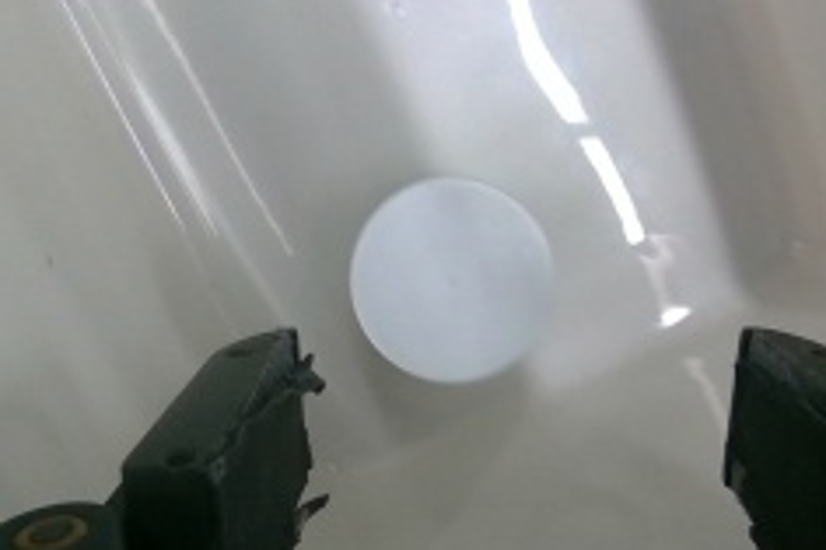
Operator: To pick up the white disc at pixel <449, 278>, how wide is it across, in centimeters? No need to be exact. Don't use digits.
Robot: four centimetres
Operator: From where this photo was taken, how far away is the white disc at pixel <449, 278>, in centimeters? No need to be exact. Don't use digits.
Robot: fifteen centimetres
